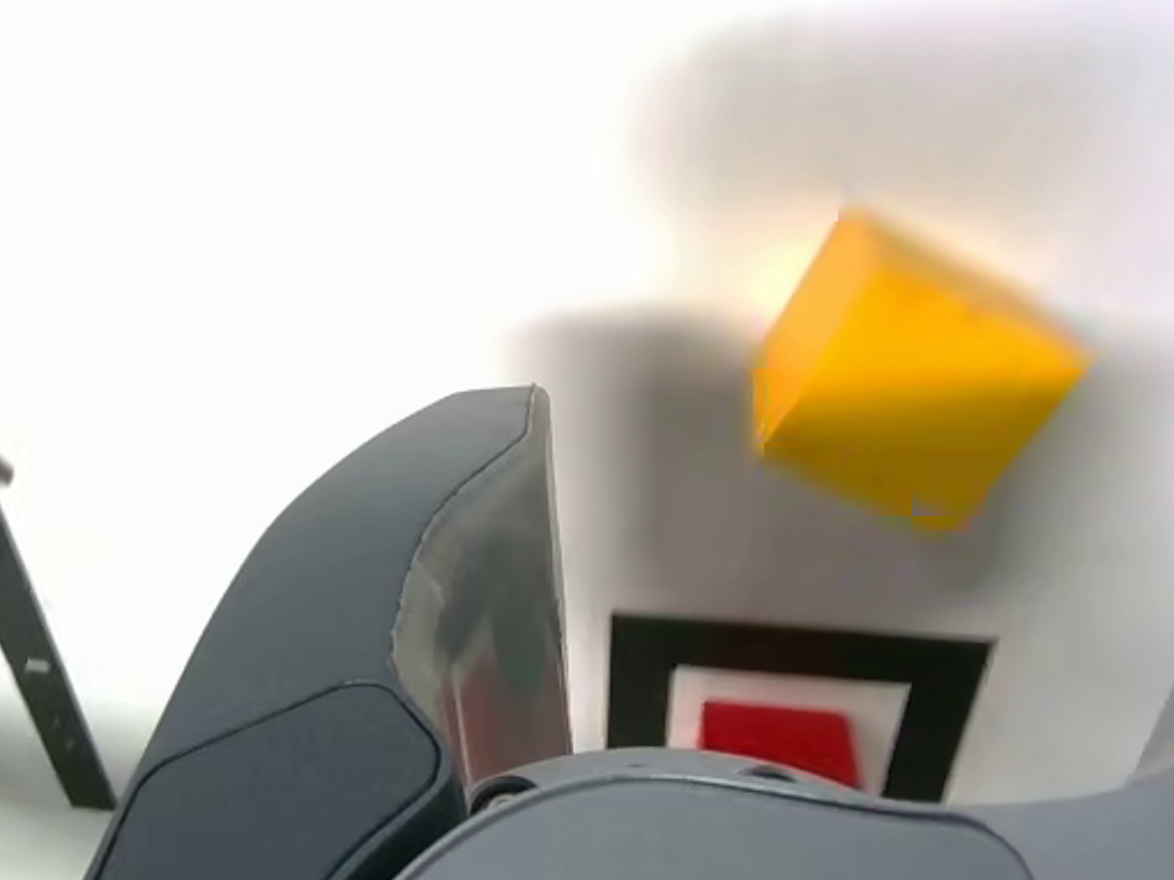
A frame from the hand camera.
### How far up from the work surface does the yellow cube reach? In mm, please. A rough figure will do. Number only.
41

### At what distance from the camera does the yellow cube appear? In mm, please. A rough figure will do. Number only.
152

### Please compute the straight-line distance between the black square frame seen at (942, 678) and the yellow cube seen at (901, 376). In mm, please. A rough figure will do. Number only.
116

